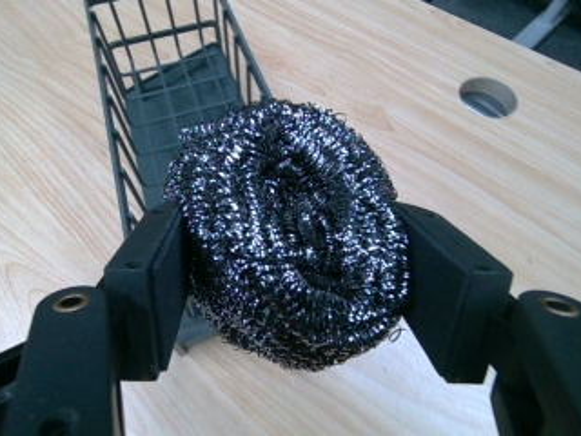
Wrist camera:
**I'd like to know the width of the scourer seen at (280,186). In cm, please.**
approximately 4.8 cm

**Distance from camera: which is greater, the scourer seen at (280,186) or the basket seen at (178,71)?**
the basket

